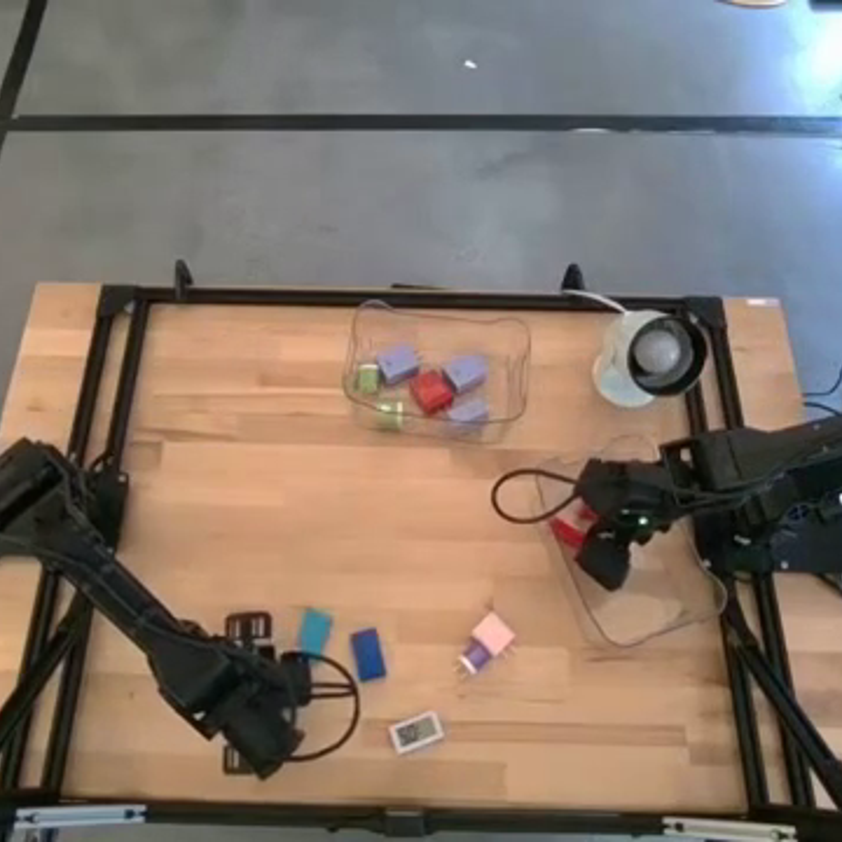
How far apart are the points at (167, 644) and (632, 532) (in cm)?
53.8
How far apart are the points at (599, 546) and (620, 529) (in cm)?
4.5
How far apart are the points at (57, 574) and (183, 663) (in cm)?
15.0
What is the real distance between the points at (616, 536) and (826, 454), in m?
0.253
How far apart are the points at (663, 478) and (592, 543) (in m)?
0.129
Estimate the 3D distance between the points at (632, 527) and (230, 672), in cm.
48.4
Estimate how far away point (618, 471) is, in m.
0.794
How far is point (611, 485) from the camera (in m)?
0.801
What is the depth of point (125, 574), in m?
0.673
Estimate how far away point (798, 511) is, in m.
0.890
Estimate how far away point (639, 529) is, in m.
0.881
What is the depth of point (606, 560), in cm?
86.6
